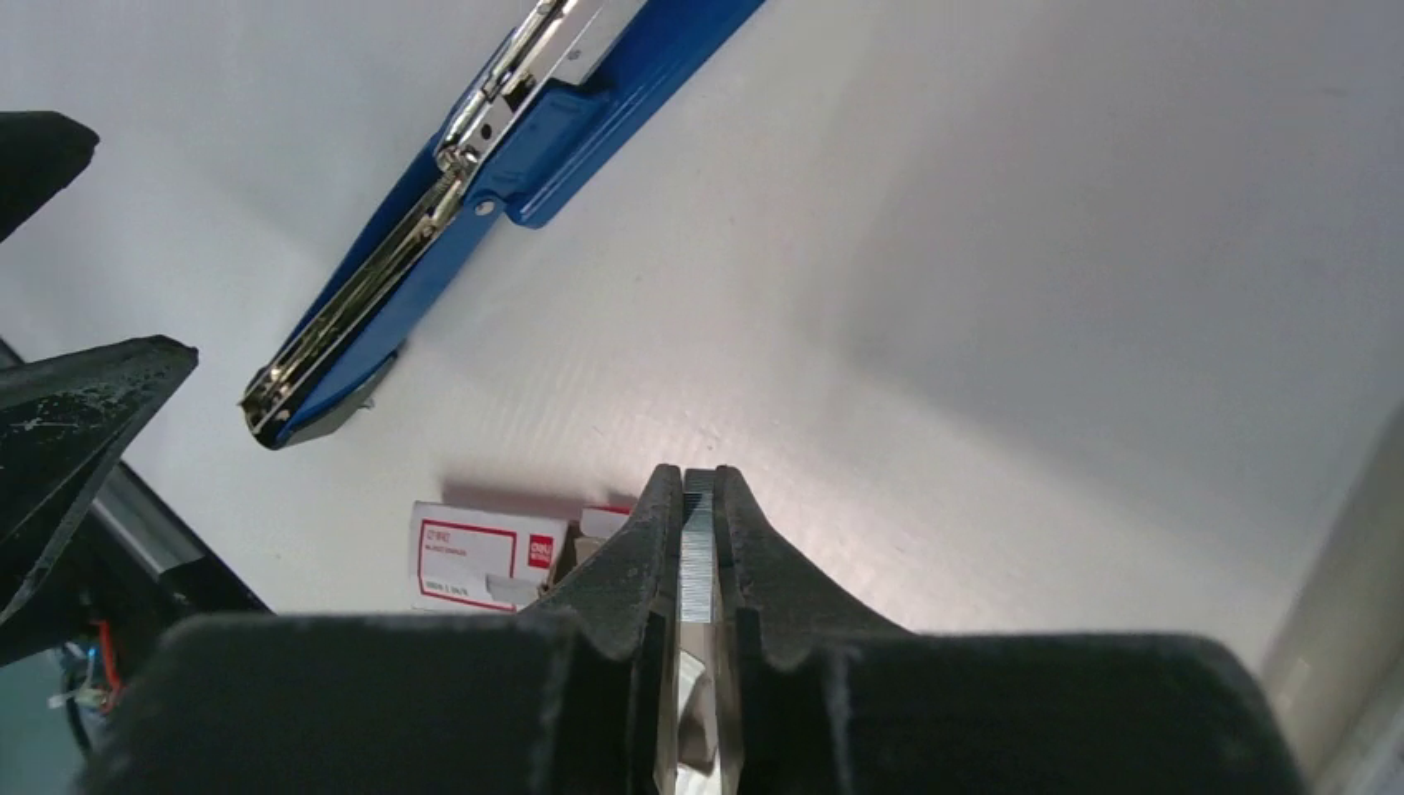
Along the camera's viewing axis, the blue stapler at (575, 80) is 178 mm out.
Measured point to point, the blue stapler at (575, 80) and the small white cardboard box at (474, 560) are 150 mm apart.
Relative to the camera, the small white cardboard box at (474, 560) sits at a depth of 232 mm.
